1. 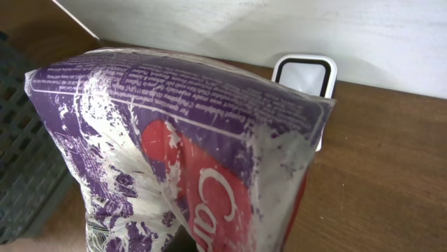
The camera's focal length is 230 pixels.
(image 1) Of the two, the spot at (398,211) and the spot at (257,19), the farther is the spot at (257,19).
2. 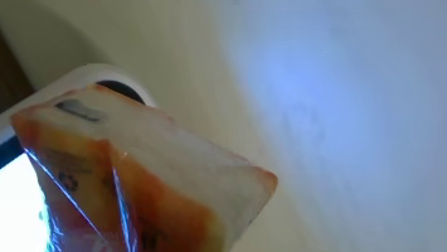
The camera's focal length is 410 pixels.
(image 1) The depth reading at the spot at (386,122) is 13.0 in.
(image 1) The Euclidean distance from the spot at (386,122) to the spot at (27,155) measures 24.9 in.
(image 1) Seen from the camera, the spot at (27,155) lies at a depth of 17.2 in.
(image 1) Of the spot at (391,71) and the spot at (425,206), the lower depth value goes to the spot at (425,206).
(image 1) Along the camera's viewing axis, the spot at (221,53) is 20.0 in out.
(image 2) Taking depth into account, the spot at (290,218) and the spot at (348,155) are 1.8 in apart.
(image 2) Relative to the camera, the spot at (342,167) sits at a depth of 7.6 in.
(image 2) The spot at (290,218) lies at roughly 8.3 in from the camera.
